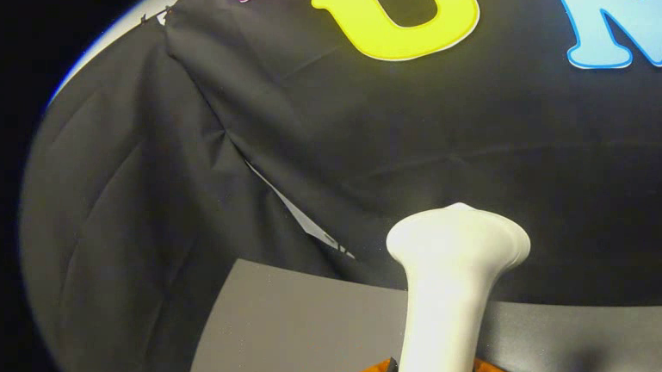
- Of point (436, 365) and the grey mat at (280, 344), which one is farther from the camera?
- the grey mat at (280, 344)
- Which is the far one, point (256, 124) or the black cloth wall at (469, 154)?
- point (256, 124)
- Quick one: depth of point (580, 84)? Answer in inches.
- about 12.5 inches
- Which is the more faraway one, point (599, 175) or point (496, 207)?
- point (496, 207)
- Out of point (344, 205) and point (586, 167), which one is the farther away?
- point (344, 205)
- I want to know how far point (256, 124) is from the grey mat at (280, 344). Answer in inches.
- about 27.5 inches
